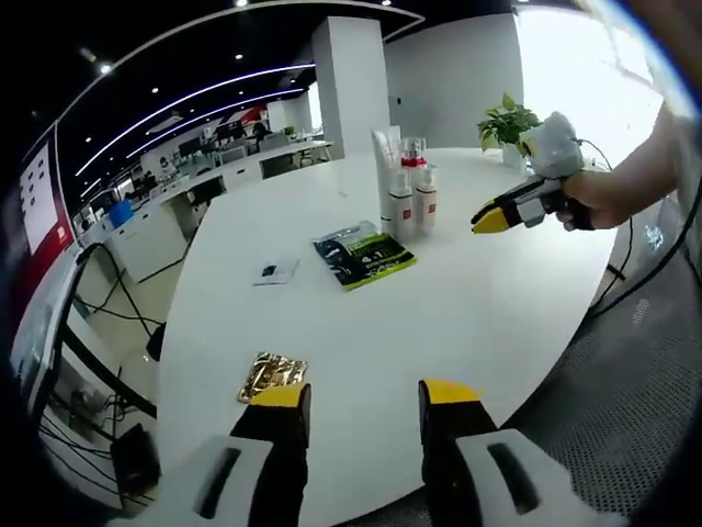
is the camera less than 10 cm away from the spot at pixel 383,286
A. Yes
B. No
B
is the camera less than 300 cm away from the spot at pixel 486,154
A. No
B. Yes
B
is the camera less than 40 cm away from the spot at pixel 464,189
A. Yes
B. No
B
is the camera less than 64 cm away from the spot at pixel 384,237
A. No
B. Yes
B
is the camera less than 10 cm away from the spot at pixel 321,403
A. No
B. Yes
A
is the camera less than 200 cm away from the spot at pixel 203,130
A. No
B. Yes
A
